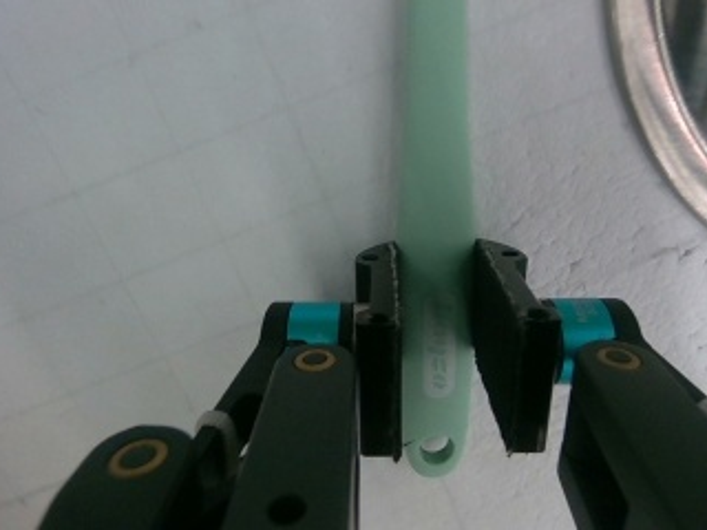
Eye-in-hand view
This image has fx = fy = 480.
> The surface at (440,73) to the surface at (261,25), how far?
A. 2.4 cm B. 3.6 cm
B.
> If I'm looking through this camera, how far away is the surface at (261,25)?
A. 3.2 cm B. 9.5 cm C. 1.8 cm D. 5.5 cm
B.
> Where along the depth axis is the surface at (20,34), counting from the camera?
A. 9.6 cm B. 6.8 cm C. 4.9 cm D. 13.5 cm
A.
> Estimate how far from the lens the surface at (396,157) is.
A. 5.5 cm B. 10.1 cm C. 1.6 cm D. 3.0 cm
B.
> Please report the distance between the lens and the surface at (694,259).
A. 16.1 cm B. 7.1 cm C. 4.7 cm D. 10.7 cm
D.
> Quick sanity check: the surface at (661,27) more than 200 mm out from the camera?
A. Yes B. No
B.
